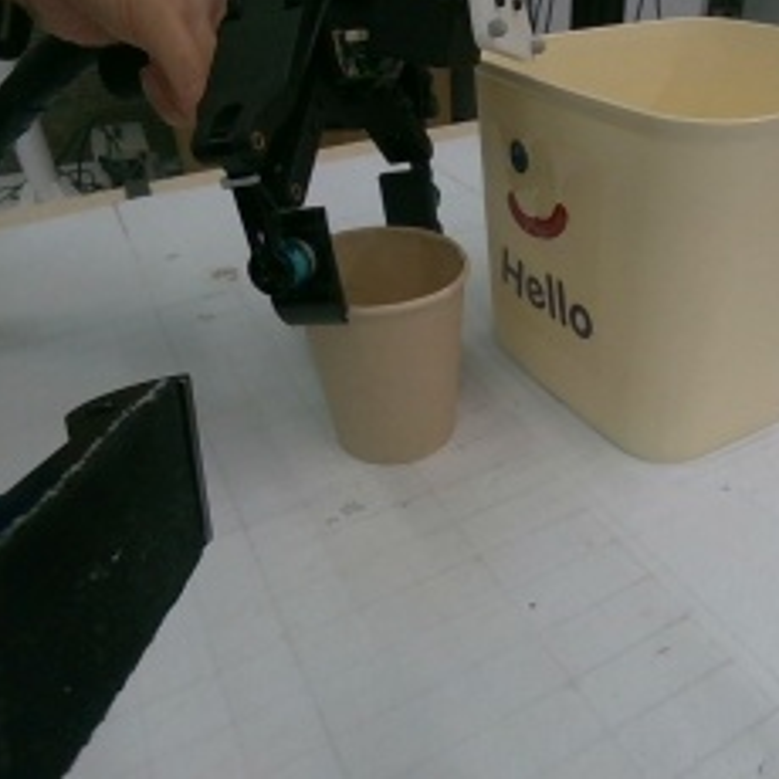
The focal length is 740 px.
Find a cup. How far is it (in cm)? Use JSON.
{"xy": [387, 357], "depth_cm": 27.7}
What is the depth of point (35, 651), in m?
0.06
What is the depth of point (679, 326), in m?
0.27
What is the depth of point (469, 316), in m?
0.42
